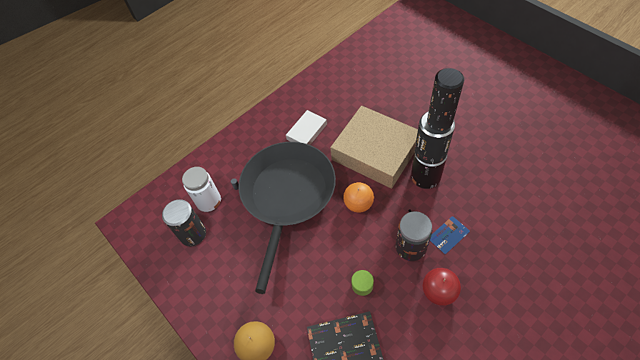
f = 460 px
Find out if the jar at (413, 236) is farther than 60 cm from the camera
yes
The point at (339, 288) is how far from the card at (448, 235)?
Around 28.4 cm, point to point.
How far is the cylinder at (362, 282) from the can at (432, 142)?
Best guess: 33.5 cm.
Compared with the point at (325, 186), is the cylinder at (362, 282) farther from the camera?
no
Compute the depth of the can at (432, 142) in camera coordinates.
The can at (432, 142) sits about 96.4 cm away.
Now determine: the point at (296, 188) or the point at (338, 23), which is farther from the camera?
The farther one is the point at (338, 23).
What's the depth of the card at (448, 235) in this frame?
It's roughly 106.1 cm from the lens.
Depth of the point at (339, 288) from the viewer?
Close to 101.7 cm.
